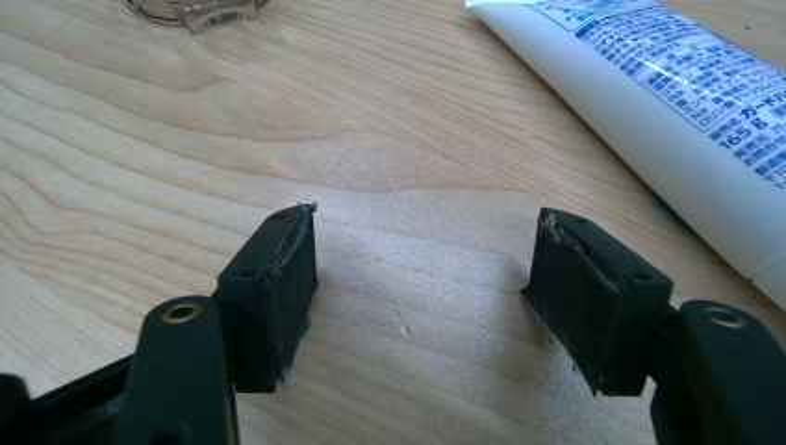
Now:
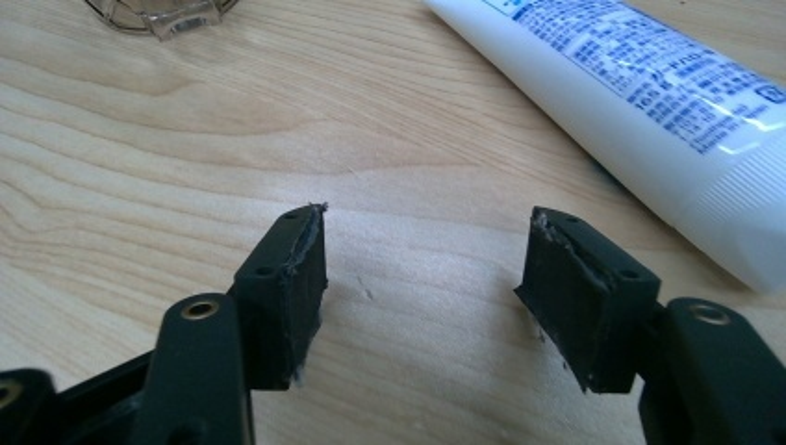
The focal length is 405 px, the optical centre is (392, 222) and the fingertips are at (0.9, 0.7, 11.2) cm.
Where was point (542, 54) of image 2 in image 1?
[609, 77]
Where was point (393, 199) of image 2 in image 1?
[436, 224]
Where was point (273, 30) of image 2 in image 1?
[310, 30]
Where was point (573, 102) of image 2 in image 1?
[642, 133]
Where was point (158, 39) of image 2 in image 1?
[189, 32]
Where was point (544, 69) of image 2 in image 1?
[609, 94]
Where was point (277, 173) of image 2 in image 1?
[310, 186]
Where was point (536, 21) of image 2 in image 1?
[604, 40]
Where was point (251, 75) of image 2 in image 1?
[285, 76]
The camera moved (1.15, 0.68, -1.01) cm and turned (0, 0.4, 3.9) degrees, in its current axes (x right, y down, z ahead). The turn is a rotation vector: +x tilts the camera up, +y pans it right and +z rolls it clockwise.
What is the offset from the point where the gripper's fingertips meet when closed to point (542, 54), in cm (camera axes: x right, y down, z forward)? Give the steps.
Same point in image 1: (609, 77)
Lens distortion: small
Corrected for the turn = (609, 77) rotated by (0, -0.4, -3.9) degrees = (595, 63)
Parallax in x = 595 - 542 = 53 px
Pixels from centre = 595 - 392 = 203 px
Depth = (focal length × move right - pixels from centre × move ahead) / parallax = (405 × 1.15 - 203 × (-1.01)) / 53 = (465.75 - (-205.03)) / 53 = 670.78 / 53 = 12.7 cm
Right of the camera = (x - centre x) × depth / focal length = (542 - 392) × 12.7 / 405 = 4.7 cm
Down from the camera = (y - centre y) × depth / focal length = (54 - 222) × 12.7 / 405 = -5.3 cm
Offset = (right, down, depth) - fingertips = (4.7, -5.3, 12.7) - (0.9, 0.7, 11.2) = (3.8, -6.0, 1.5) cm
Would closing now pinch that exact spot? no
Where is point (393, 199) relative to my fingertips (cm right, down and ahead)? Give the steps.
Same point in image 1: (436, 224)
Lens distortion: small
Corrected for the turn = (436, 224) rotated by (0, -0.4, -3.9) degrees = (433, 221)
Parallax in x = 433 - 393 = 40 px
Pixels from centre = 433 - 392 = 41 px
Depth = (focal length × move right - pixels from centre × move ahead) / parallax = (405 × 1.15 - 41 × (-1.01)) / 40 = (465.75 - (-41.41)) / 40 = 507.16 / 40 = 12.7 cm
Right of the camera = (x - centre x) × depth / focal length = (393 - 392) × 12.7 / 405 = 0.0 cm
Down from the camera = (y - centre y) × depth / focal length = (199 - 222) × 12.7 / 405 = -0.7 cm
Offset = (right, down, depth) - fingertips = (0.0, -0.7, 12.7) - (0.9, 0.7, 11.2) = (-0.9, -1.4, 1.5) cm
Would closing now pinch that exact spot? no
